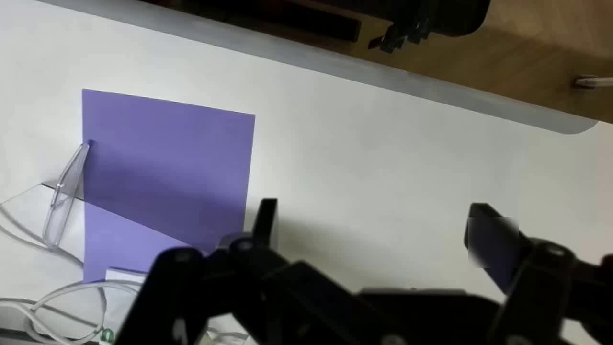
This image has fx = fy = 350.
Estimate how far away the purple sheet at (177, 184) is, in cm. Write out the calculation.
True size ≈ 25.9 cm
Endpoints: (84, 185), (247, 184)
Size in the image = √((247 - 84)² + (185 - 184)²) = 163 px
Depth = focal length × true size / size in the image = 350 × 25.9 / 163 = 55.6 cm
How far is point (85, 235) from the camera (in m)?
0.587
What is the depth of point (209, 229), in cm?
60.0
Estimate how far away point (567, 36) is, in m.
1.566
